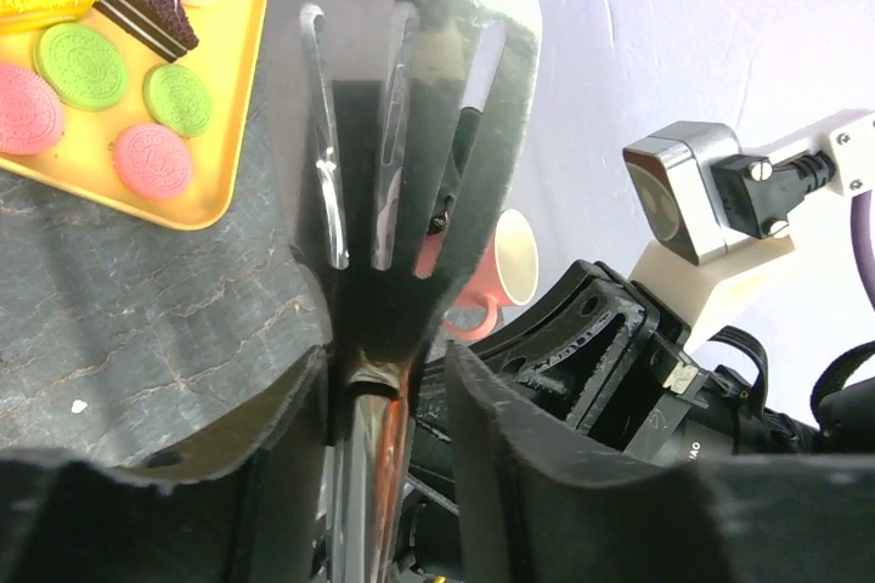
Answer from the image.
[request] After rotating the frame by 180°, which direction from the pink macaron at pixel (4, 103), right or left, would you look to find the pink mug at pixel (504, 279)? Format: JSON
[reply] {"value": "left"}
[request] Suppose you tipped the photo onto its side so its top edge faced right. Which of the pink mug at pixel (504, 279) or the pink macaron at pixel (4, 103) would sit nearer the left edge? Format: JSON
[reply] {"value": "the pink mug"}
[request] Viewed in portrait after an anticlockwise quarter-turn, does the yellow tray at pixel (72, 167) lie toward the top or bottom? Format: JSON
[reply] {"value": "bottom"}
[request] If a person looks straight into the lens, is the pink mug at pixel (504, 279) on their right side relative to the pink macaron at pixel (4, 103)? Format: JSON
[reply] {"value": "no"}
